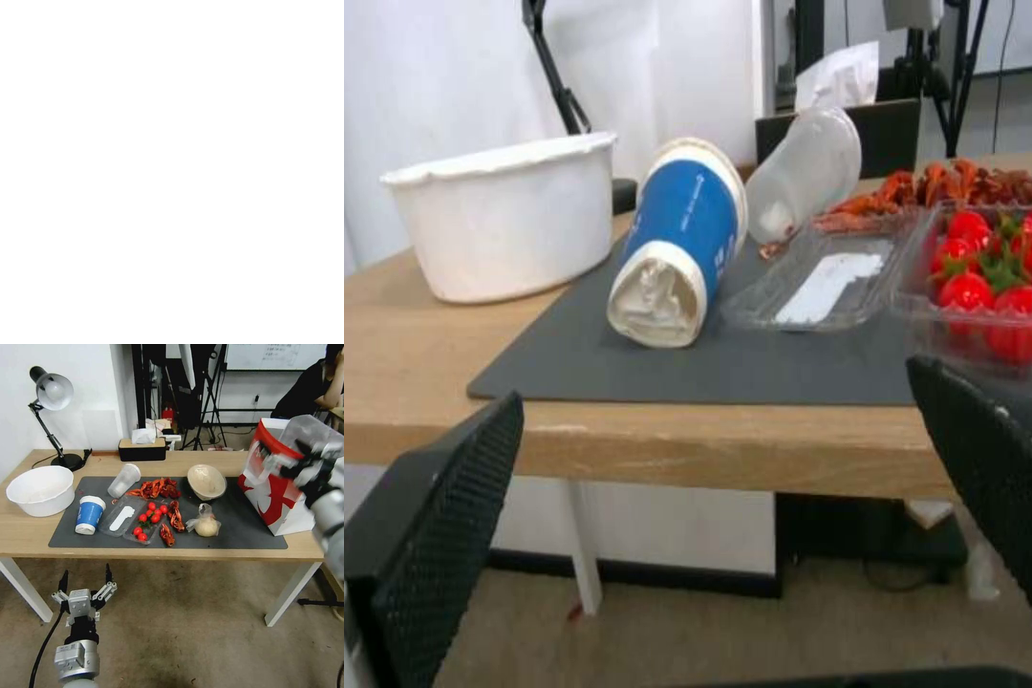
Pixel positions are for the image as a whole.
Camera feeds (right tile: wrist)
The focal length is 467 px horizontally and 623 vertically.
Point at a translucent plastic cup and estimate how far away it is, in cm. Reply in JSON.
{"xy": [805, 172], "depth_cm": 47.0}
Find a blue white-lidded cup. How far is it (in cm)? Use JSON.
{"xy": [681, 253], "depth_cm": 28.5}
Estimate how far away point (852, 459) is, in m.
0.21
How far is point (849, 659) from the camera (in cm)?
97.6
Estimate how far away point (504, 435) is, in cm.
10.7
